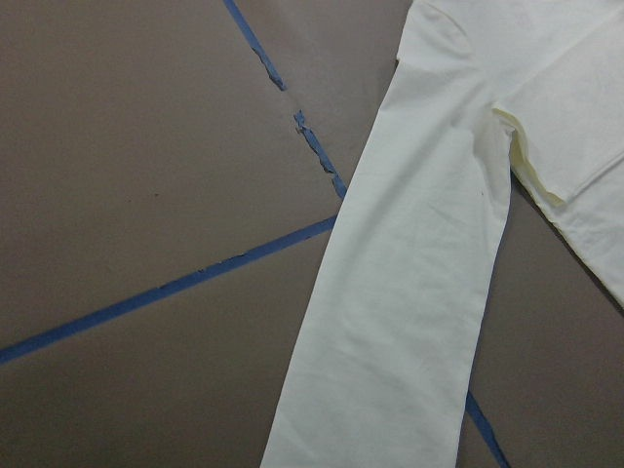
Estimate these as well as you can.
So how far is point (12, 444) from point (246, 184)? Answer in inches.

The 3D distance between point (12, 444) and point (246, 184) comes to 9.5 inches.

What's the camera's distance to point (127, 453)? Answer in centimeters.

Point (127, 453) sits 28.7 centimeters from the camera.

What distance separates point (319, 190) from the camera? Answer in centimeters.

The depth of point (319, 190) is 39.1 centimeters.

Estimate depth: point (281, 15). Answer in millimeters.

Seen from the camera, point (281, 15) lies at a depth of 476 millimeters.

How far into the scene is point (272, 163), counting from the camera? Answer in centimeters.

From the viewpoint of this photo, point (272, 163) is 39.6 centimeters away.

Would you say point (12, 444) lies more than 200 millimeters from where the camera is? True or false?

true

